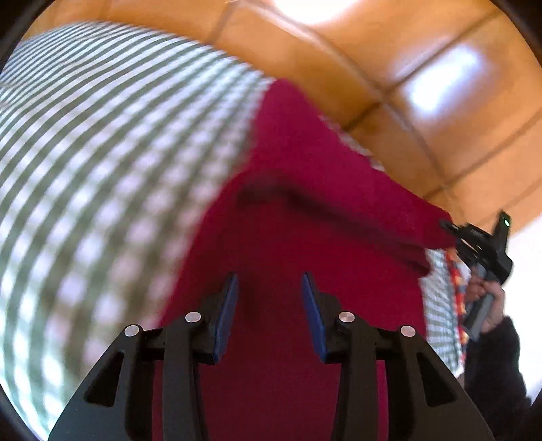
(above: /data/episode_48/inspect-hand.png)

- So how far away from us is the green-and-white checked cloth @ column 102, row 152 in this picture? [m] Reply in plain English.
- I'd estimate 0.123 m.
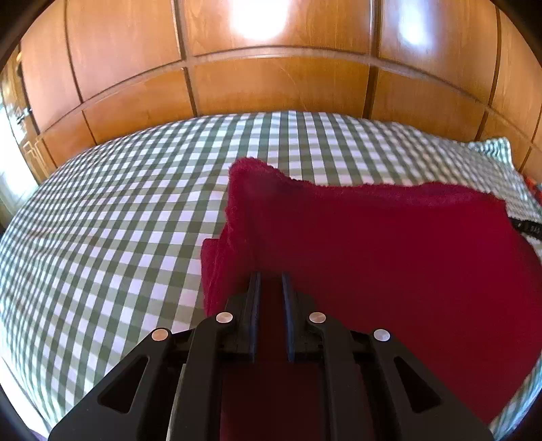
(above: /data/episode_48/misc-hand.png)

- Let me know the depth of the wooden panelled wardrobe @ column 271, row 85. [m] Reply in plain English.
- The depth is 0.370 m.
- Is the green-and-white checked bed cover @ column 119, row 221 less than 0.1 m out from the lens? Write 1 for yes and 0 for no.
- 0
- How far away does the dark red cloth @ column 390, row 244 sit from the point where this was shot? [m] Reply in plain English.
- The depth is 0.147 m.
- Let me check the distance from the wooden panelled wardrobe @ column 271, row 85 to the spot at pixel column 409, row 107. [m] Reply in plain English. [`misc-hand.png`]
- Estimated: 0.331 m.
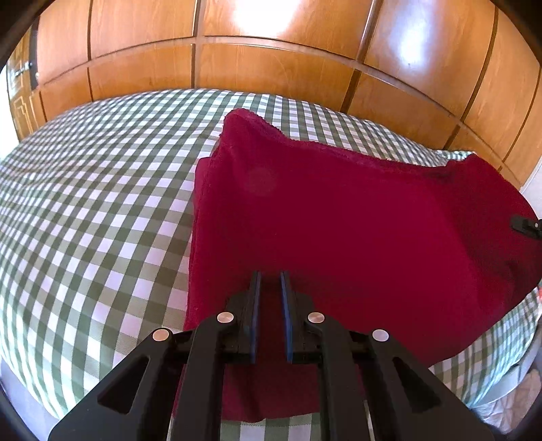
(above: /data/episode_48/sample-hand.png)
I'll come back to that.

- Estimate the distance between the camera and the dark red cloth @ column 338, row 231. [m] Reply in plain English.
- It's about 0.170 m away.
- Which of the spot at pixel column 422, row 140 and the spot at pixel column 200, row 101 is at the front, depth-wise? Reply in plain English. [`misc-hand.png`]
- I'd say the spot at pixel column 422, row 140.
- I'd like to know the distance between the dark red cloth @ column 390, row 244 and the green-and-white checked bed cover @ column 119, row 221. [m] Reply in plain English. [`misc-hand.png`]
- The distance is about 0.293 m.
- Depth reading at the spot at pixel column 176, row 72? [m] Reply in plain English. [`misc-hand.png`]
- Close to 0.338 m.
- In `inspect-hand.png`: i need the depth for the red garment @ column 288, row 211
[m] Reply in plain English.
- Around 0.197 m.
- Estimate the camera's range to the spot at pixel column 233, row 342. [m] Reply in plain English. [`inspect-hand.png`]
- 0.122 m or so.
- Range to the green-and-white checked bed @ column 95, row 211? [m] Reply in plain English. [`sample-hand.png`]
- Estimated at 0.163 m.
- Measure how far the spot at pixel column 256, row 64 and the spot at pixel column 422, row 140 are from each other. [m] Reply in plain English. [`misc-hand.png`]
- They're about 0.375 m apart.
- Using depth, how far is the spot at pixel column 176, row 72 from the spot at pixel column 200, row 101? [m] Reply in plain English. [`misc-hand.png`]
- They're about 0.097 m apart.
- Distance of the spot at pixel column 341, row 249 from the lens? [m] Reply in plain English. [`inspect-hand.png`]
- The depth is 0.216 m.
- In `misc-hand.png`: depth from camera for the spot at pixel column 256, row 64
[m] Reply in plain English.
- That's 0.335 m.
